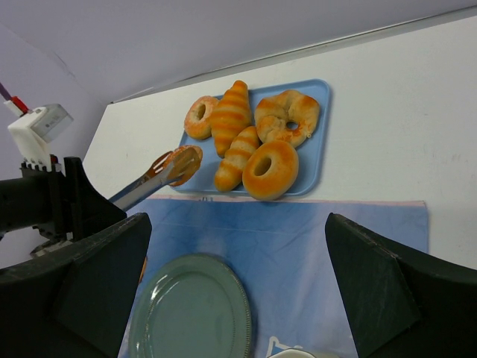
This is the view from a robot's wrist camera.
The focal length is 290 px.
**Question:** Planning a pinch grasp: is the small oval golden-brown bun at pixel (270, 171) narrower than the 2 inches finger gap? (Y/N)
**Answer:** N

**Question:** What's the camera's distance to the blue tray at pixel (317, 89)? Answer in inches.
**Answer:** 20.3 inches

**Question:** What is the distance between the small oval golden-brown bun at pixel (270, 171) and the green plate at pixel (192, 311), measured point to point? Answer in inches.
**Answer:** 9.5 inches

